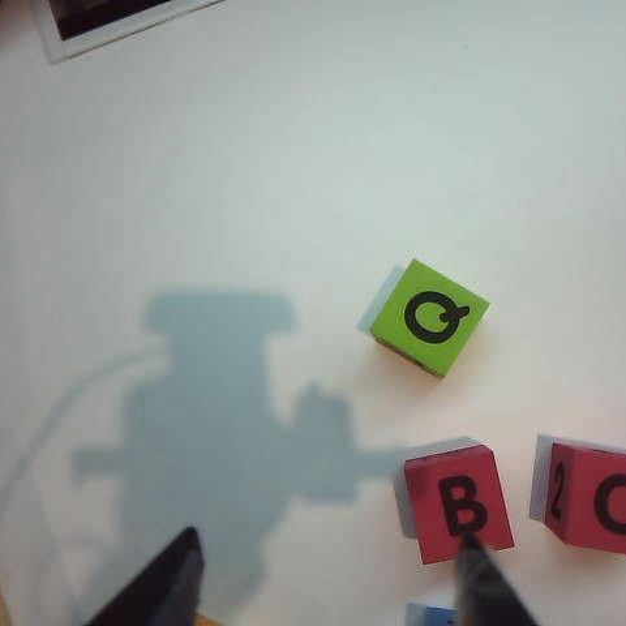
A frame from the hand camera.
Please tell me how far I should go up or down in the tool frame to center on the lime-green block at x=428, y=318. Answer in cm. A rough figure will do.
Move 9cm down.

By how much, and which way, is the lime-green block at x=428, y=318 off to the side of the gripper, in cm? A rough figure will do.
That's 3cm right.

